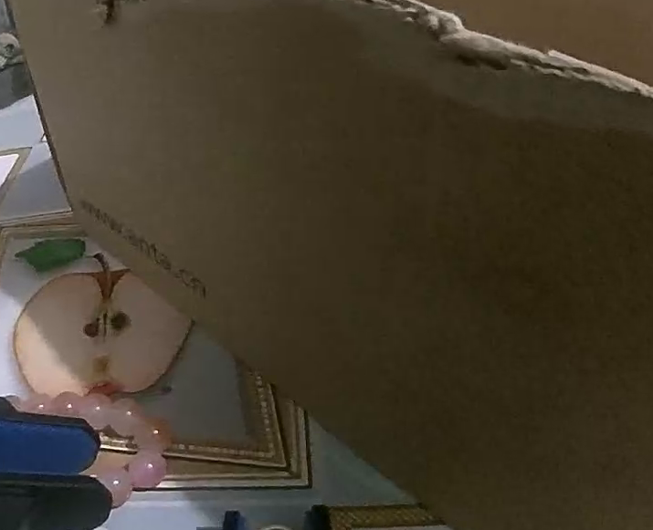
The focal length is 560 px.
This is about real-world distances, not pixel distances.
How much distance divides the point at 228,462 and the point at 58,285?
0.337 feet

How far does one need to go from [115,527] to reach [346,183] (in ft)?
0.326

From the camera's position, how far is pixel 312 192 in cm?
9.9

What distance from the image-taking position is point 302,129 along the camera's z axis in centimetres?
9.2

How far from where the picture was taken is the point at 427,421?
0.359ft

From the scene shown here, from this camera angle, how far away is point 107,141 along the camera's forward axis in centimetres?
15.1

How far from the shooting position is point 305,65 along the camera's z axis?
0.273 feet

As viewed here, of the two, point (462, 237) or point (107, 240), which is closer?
point (462, 237)

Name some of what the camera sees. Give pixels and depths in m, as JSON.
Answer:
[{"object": "box", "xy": [552, 339], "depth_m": 0.076}]

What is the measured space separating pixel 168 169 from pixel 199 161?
0.053 ft

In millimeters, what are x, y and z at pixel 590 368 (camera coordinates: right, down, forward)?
(38, 13, 73)

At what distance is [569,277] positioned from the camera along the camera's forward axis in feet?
0.227

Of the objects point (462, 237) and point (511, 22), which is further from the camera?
point (511, 22)

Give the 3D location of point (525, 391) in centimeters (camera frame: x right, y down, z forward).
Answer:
(3.2, 1.9, 8.5)

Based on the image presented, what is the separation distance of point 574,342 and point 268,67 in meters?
0.063

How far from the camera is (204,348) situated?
0.551 ft

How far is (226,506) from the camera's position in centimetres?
12.7

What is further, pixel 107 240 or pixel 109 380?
pixel 107 240
